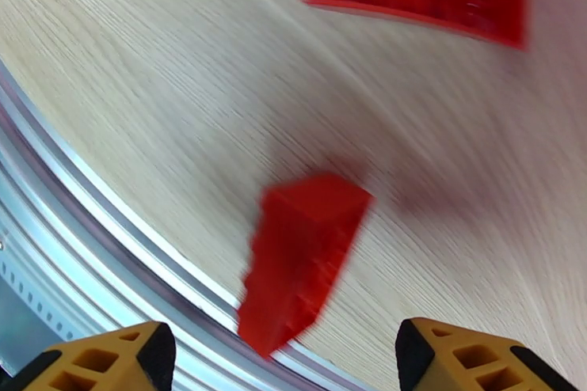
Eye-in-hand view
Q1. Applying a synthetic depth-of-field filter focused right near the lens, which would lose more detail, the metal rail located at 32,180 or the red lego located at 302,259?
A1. the metal rail

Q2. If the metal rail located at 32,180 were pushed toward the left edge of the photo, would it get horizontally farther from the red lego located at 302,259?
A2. yes

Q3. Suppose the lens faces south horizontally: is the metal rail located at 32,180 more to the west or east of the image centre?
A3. east

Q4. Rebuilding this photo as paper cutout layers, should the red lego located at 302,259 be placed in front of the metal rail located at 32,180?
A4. yes

